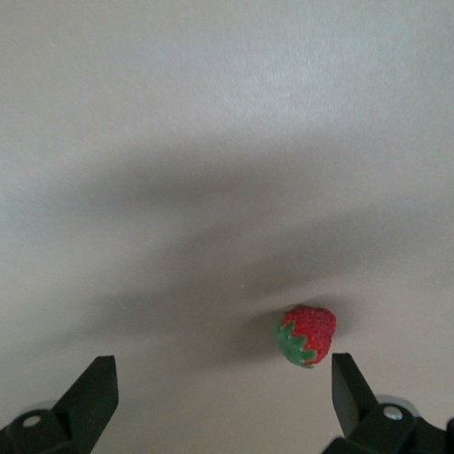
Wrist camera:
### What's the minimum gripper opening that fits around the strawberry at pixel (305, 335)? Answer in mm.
Approx. 31 millimeters

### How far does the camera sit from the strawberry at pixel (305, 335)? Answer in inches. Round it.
Approx. 8 inches

